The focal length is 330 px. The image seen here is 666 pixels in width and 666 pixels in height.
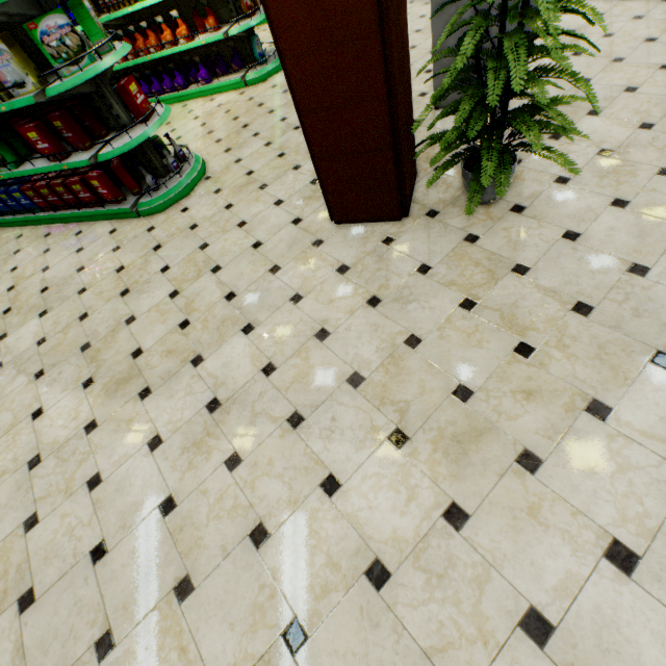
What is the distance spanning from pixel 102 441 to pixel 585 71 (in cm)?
544

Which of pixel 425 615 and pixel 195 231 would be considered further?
pixel 195 231

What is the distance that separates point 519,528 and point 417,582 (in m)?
0.51

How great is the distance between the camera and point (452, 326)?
212cm

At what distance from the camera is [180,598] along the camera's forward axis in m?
1.66

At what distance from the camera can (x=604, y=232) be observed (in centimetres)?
221

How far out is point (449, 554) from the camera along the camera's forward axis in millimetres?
1483

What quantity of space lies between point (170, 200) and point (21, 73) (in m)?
1.51

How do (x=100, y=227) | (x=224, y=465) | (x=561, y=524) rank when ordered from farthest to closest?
1. (x=100, y=227)
2. (x=224, y=465)
3. (x=561, y=524)

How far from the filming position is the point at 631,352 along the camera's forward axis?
175 centimetres

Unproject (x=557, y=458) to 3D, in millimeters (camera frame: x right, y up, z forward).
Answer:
(1063, -594, 1578)

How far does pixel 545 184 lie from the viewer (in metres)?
2.60

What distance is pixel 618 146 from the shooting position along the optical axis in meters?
2.63

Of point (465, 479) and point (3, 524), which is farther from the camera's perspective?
point (3, 524)

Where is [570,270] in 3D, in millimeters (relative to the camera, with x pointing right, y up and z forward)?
(1516, 401, 2123)

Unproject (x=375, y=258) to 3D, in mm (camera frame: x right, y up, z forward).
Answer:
(334, 589, 2637)

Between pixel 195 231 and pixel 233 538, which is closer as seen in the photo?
pixel 233 538

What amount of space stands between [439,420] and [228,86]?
6.72m

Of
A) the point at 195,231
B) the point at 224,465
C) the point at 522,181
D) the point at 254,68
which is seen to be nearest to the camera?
the point at 224,465

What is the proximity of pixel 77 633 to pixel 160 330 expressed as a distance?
1.92 meters

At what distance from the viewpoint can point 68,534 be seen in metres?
2.01

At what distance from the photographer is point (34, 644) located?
1717 mm

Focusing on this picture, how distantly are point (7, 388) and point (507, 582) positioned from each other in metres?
3.93
